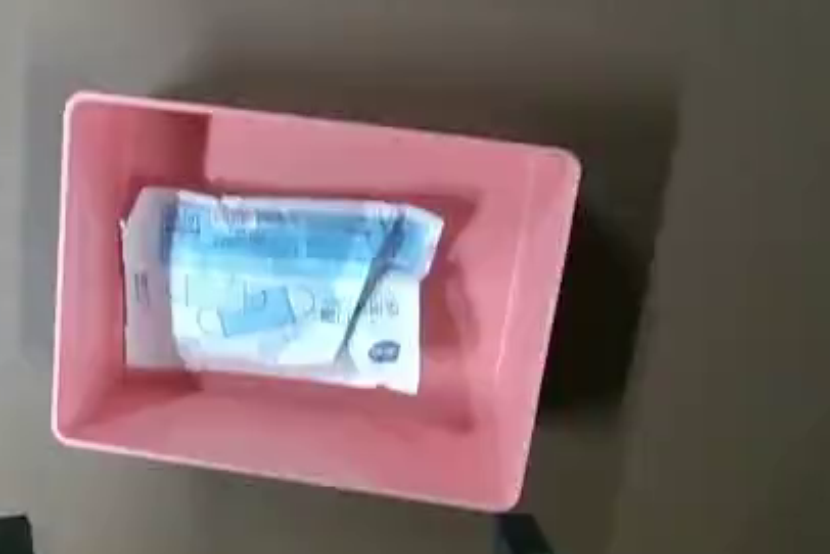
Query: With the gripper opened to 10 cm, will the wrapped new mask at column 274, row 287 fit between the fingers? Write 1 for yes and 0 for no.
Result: 0
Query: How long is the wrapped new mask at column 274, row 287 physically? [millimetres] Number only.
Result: 224
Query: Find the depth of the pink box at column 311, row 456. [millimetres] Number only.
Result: 558
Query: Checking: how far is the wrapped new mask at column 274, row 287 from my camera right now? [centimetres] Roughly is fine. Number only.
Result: 59
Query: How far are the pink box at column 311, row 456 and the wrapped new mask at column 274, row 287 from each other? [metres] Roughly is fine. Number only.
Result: 0.12
